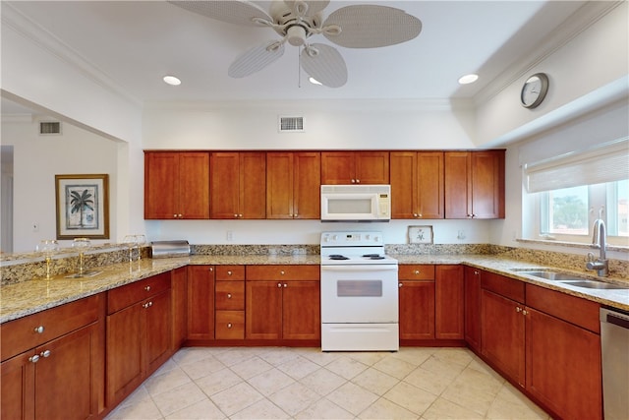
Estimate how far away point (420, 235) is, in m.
3.348
